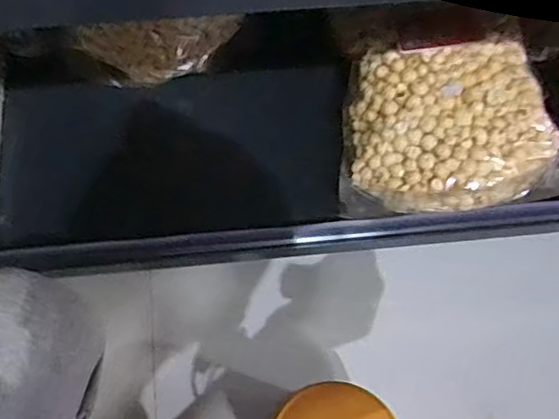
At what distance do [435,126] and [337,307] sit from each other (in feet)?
1.019

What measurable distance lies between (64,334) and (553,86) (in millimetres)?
649

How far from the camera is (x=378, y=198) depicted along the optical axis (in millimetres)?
692

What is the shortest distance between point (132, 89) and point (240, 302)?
1.044 ft

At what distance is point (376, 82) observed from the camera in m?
0.697

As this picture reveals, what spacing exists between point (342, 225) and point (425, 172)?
108 millimetres

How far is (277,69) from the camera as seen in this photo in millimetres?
767

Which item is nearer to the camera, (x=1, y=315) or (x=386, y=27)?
(x=1, y=315)

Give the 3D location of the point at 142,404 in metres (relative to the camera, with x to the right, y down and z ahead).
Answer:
(-0.175, 0.249, 0.771)

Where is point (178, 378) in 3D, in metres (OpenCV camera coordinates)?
(-0.131, 0.221, 0.789)

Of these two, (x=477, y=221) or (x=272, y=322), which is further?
(x=272, y=322)

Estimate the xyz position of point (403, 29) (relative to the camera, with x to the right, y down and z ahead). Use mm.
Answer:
(141, -204, 692)

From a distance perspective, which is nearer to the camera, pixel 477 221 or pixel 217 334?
pixel 477 221

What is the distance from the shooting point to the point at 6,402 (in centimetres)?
41.8

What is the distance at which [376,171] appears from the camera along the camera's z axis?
2.234 ft

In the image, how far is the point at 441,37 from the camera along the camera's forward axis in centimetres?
67.0

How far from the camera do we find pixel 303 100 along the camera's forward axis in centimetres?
74.9

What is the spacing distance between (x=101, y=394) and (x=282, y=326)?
250 mm

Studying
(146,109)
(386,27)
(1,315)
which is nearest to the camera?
(1,315)

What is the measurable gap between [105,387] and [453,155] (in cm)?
51.3

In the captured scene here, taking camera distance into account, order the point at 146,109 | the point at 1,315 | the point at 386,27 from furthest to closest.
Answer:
the point at 146,109 > the point at 386,27 > the point at 1,315

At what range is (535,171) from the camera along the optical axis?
2.177 ft

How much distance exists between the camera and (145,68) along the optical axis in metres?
0.745
